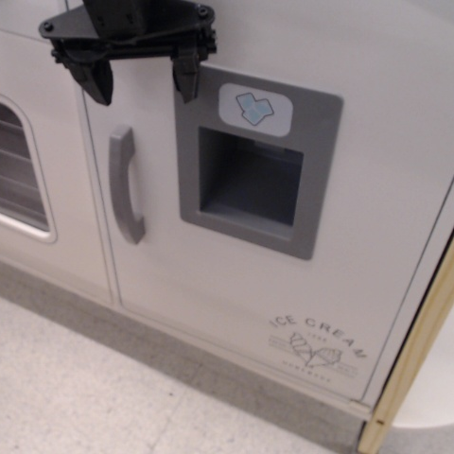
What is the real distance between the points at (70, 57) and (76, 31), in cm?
1.8
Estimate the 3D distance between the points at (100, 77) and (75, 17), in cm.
4.5
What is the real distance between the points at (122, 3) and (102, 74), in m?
0.082
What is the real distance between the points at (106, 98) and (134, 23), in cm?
8.1
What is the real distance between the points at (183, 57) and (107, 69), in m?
0.074
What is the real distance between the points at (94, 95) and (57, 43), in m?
0.043
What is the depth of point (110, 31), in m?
0.322
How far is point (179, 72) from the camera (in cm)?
34.5
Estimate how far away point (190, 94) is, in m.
0.367
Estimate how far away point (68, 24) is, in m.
0.338
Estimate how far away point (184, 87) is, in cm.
36.0
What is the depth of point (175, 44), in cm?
34.0
